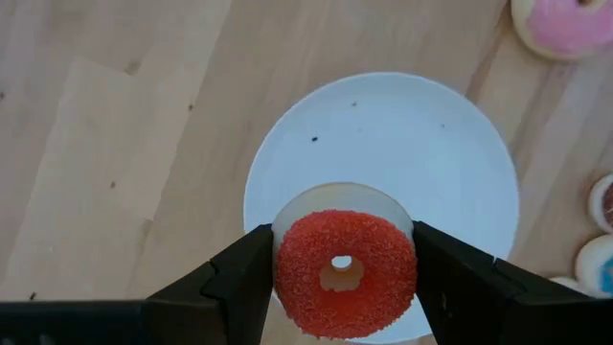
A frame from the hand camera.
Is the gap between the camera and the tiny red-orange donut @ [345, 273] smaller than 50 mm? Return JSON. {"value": false}
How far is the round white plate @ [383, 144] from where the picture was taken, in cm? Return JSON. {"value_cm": 23.0}
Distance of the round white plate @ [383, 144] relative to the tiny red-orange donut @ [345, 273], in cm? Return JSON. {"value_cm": 15.3}
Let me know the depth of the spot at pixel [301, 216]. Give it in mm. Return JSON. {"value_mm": 89}
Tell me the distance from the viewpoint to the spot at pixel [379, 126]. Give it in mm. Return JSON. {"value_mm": 229}
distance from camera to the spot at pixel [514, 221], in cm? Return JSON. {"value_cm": 22.3}
